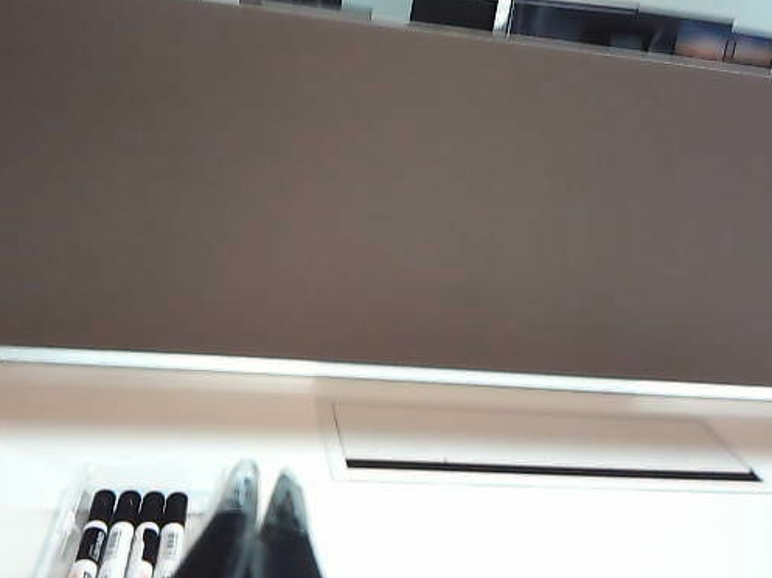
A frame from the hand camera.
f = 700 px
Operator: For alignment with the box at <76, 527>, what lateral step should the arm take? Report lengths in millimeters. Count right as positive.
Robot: -159
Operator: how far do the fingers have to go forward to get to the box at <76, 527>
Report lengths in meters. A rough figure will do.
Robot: 0.24
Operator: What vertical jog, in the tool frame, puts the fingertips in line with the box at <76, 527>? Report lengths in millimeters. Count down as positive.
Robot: 321
